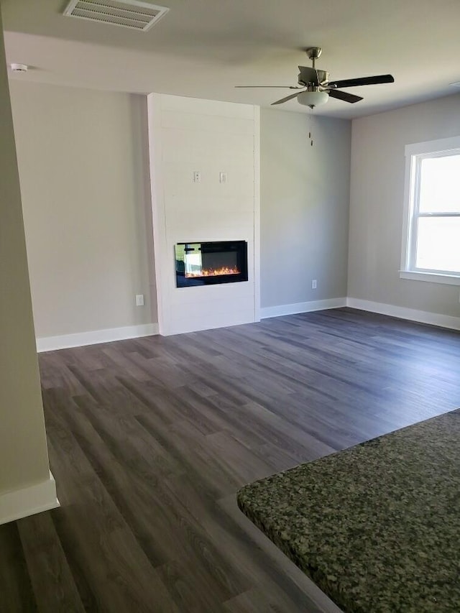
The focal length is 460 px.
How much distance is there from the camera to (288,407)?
11.2 feet

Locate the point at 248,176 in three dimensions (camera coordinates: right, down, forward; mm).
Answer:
(232, -1648, 5801)

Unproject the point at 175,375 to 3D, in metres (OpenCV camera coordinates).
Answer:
(-0.49, 0.62, 4.14)

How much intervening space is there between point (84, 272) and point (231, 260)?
1.83 m

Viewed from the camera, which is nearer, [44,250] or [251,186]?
[44,250]

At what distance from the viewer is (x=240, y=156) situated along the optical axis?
18.7 ft

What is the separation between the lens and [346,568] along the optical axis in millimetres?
655

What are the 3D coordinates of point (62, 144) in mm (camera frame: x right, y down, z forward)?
(-1738, -1682, 4742)

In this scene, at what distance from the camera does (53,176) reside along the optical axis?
15.6ft

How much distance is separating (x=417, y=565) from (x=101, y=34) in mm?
3735

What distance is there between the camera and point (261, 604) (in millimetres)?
1696

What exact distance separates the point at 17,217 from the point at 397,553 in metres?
1.96

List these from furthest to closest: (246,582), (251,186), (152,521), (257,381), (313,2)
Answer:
(251,186)
(257,381)
(313,2)
(152,521)
(246,582)

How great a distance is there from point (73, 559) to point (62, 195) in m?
3.81

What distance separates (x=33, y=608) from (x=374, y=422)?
2257mm

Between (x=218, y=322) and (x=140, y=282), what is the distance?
44.5 inches

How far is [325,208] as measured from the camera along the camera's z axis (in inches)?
262

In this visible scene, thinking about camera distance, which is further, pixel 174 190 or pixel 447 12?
pixel 174 190

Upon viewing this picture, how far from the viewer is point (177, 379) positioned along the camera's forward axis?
4.05 meters

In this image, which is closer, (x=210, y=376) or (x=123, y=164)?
(x=210, y=376)

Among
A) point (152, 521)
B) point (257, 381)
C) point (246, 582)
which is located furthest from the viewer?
point (257, 381)

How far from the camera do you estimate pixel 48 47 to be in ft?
11.7

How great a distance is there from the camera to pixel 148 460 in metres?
2.71
